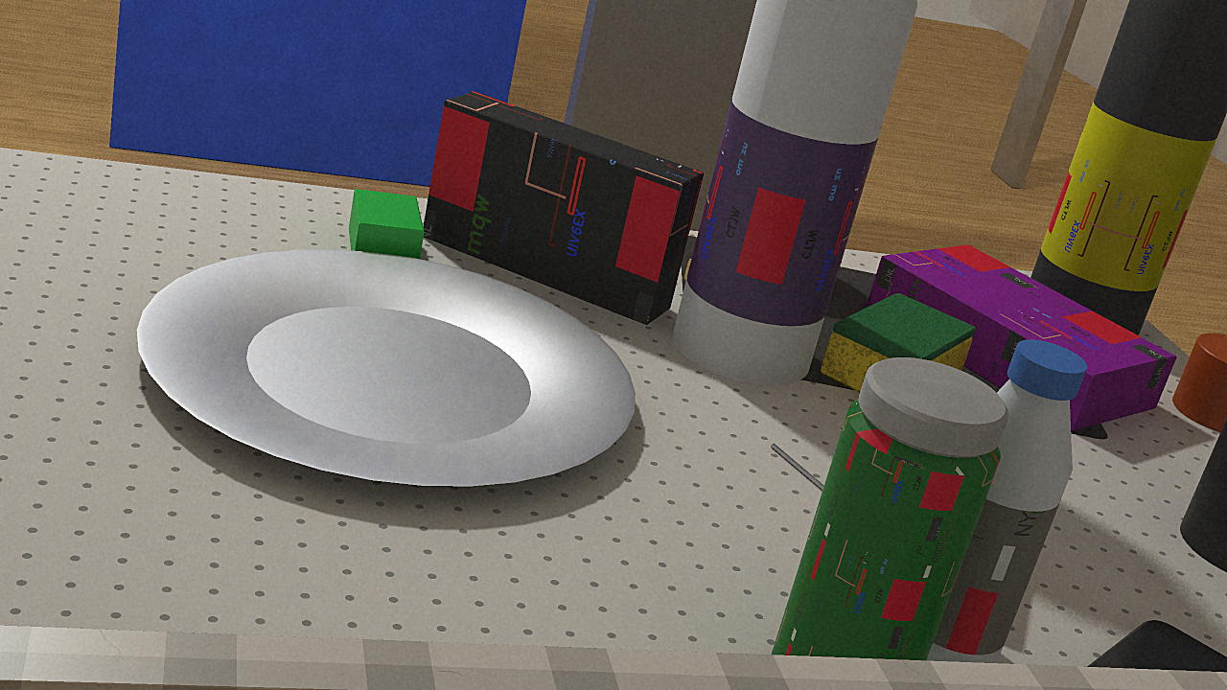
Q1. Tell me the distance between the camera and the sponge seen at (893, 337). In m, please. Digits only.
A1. 0.935

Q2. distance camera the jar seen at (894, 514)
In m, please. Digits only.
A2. 0.590

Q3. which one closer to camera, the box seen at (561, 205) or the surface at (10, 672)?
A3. surface at (10, 672)

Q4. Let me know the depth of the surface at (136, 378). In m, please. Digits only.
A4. 0.773

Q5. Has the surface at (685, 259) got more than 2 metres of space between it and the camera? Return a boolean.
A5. False

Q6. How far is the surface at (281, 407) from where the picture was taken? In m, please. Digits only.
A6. 0.767

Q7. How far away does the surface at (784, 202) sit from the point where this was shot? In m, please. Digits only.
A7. 0.870

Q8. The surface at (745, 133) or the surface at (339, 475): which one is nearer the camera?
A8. surface at (339, 475)

